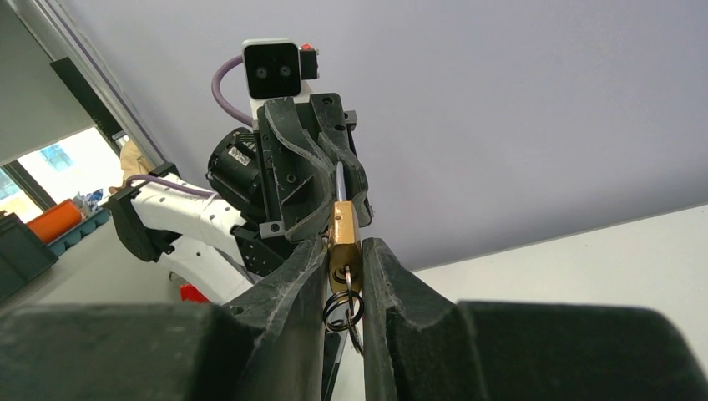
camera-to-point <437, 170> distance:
678 mm
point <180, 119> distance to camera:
734 mm
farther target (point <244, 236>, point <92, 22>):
Point <92, 22>
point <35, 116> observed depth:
2352 mm
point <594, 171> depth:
619 mm
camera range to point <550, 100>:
578 mm
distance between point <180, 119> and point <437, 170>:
525 mm
